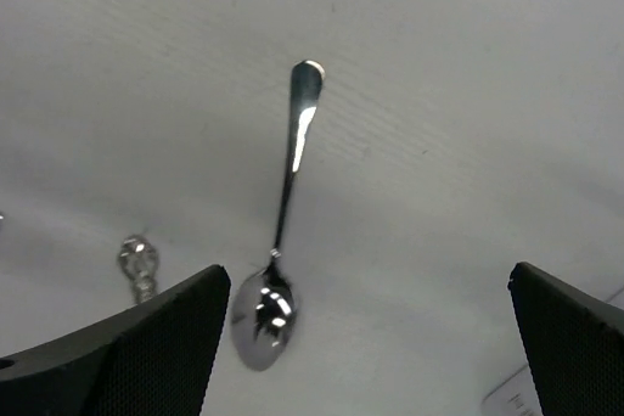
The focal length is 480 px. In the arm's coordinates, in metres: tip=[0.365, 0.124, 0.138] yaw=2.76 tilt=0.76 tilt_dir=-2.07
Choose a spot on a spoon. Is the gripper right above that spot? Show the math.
Spoon: pixel (263, 315)
Spot straight below the gripper: (347, 209)
Gap right in the picture ≈ -0.047 m
Gap up in the picture ≈ -0.057 m
Picture right, in the arm's axes = (cos(yaw), sin(yaw)) = (cos(2.76), sin(2.76)) = (-0.928, 0.372)
Picture up, in the arm's axes = (-sin(yaw), cos(yaw)) = (-0.372, -0.928)
Move = gap right × picture right + gap up × picture up = -0.047 × (-0.928, 0.372) + (-0.057) × (-0.372, -0.928) = (0.065, 0.035) m
Goal = tip + move = (0.365, 0.124) + (0.065, 0.035) = (0.430, 0.159) m
Distance to move = √(0.065² + 0.035²) = 0.074 m
Lined up (within 0.02 m)? 0.074 ≥ 0.02, so no
